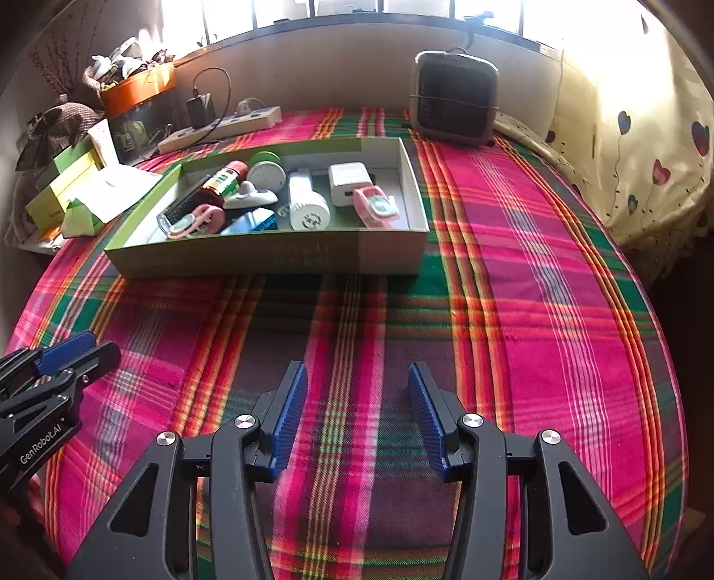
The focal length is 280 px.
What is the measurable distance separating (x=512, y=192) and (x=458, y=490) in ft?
0.89

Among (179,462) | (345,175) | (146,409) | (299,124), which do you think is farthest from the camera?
(299,124)

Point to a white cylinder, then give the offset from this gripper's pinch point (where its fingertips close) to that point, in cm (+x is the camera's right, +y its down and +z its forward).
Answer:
(306,205), offset (-3.3, -9.8, 4.1)

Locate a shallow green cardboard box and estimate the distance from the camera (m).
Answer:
(268, 261), 0.159 m

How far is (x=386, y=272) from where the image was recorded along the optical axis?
165mm

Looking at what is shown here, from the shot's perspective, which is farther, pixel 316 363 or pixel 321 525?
pixel 316 363

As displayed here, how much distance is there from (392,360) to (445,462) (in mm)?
70

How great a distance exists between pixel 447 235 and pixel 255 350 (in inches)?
5.94

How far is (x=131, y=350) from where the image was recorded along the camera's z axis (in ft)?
0.45

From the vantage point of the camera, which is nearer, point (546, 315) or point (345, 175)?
point (546, 315)

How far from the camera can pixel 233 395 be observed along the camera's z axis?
0.12 metres

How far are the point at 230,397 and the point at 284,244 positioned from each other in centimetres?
8.7

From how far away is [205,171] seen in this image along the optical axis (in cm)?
24.6

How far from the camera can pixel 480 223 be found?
0.20 meters

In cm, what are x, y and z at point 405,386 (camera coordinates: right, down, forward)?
(2.4, 4.1, 12.4)

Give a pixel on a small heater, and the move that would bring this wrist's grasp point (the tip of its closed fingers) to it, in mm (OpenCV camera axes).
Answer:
[455, 105], offset (128, -287, 142)

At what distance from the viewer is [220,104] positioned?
48.6 centimetres

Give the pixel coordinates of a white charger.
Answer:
(347,180)

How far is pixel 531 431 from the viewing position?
0.10 m

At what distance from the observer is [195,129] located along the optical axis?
38.9 cm

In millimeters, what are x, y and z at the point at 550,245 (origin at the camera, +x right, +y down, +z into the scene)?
(164, -46, 185)

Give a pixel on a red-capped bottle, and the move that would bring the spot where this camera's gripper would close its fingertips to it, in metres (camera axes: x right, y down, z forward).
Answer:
[223, 176], offset (-0.116, -0.144, 0.074)
